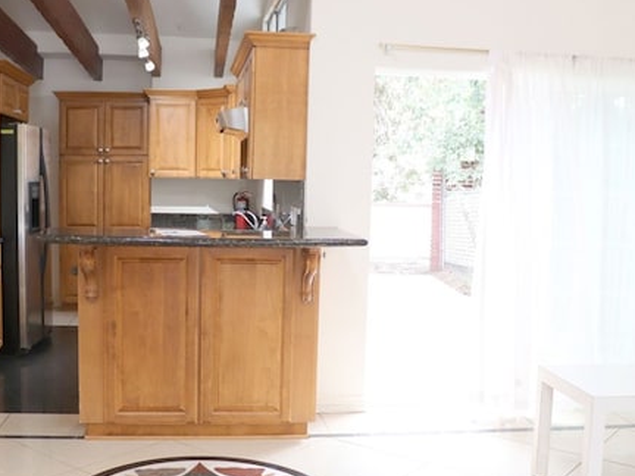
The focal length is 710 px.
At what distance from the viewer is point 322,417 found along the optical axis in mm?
4020

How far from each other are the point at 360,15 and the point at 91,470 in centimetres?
276

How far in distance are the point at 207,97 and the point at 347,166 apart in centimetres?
313

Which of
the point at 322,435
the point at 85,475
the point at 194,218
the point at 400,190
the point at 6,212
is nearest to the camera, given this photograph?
the point at 85,475

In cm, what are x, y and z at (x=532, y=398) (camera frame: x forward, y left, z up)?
(428, -127, -95)

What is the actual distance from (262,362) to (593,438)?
1555 millimetres

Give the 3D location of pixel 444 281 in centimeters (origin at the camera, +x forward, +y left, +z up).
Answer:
(457, -80, -28)

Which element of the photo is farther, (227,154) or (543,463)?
(227,154)

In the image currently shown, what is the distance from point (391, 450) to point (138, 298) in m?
1.47

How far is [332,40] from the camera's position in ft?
13.1

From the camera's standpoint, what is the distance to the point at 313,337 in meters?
3.64

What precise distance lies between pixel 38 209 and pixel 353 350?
295 cm

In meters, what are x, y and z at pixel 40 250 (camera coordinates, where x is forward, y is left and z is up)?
(5.58, 2.22, -0.10)

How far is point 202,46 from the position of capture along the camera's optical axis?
7.09 meters

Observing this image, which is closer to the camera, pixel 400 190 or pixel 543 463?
pixel 543 463

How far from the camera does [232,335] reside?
357cm

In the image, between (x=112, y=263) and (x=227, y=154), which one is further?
(x=227, y=154)

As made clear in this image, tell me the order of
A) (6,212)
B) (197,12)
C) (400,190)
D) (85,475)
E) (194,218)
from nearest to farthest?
(85,475), (400,190), (6,212), (197,12), (194,218)

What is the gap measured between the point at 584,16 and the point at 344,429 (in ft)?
8.93

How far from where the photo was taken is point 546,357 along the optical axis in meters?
4.28

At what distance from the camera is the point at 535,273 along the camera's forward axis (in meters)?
4.20

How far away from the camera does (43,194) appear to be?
5.68 m

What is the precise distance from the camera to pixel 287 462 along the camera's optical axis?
336cm
